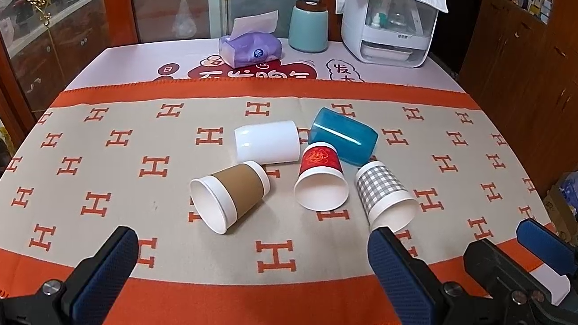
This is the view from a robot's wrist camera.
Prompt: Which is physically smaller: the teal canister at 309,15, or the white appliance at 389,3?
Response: The teal canister

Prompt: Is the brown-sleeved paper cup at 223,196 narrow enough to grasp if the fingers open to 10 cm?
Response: Yes

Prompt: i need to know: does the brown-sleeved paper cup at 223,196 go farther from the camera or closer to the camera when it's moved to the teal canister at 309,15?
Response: Farther

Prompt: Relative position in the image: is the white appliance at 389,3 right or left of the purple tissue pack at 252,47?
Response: Right

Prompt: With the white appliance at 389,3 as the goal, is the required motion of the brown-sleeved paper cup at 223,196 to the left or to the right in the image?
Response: Right

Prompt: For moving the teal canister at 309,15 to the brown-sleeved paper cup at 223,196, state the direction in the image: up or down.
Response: Down

